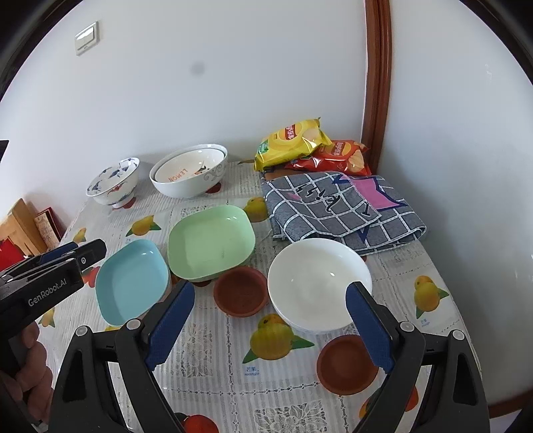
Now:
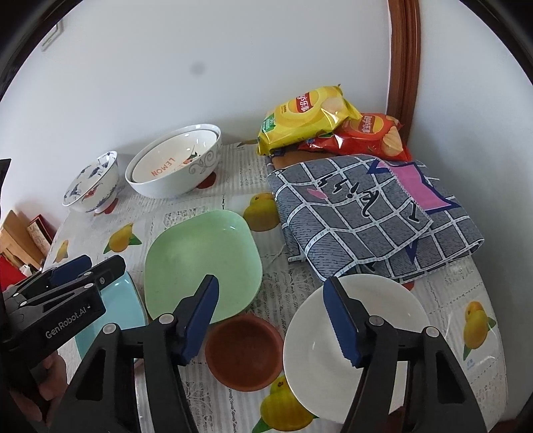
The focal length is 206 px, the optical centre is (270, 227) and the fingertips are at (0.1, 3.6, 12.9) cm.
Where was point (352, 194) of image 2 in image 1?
[319, 197]
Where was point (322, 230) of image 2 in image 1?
[295, 214]
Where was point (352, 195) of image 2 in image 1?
[320, 198]
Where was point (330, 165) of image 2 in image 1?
[306, 178]
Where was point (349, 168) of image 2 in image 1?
[319, 180]
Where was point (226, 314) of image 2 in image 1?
[228, 266]
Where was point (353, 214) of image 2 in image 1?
[319, 209]
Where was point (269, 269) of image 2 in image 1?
[259, 245]
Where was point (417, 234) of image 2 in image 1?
[367, 223]
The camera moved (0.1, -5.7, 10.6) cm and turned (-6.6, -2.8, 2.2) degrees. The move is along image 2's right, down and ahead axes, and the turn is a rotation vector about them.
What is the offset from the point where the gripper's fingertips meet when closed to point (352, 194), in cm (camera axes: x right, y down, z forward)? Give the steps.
In image 1: (319, 197)
Lens distortion: small
Without the rotation = (319, 197) rotated by (6.6, 2.8, -2.2) degrees = (329, 170)
Shift in y = 170 - 194 = -24 px
Pixels from centre = 170 - 227 = -57 px
Depth = (focal length × move down - pixels from centre × move ahead) / shift = (206 × (-5.7) - (-57) × 10.6) / (-24) = (-1174.2 - (-604.2)) / (-24) = -570 / (-24) = 23.8 cm
Right of the camera ≈ 10.1 cm
Down from the camera ≈ -4.0 cm
Offset = (right, down, depth) - fingertips = (10.1, -4.0, 23.8) - (0.1, 3.6, 12.9) = (10.0, -7.6, 10.9) cm
Between the fingers? no
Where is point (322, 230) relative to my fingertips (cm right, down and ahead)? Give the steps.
In image 1: (295, 214)
Lens distortion: small
Without the rotation = (295, 214) rotated by (6.6, 2.8, -2.2) degrees = (305, 189)
Shift in y = 189 - 230 = -41 px
Pixels from centre = 189 - 227 = -38 px
Depth = (focal length × move down - pixels from centre × move ahead) / shift = (206 × (-5.7) - (-38) × 10.6) / (-41) = (-1174.2 - (-402.8)) / (-41) = -771.4 / (-41) = 18.8 cm
Right of the camera = (x - centre x) × depth / focal length = (322 - 270) × 18.8 / 206 = 4.7 cm
Down from the camera = (y - centre y) × depth / focal length = (230 - 227) × 18.8 / 206 = 0.3 cm
Offset = (right, down, depth) - fingertips = (4.7, 0.3, 18.8) - (0.1, 3.6, 12.9) = (4.6, -3.3, 5.9) cm
Between the fingers? no
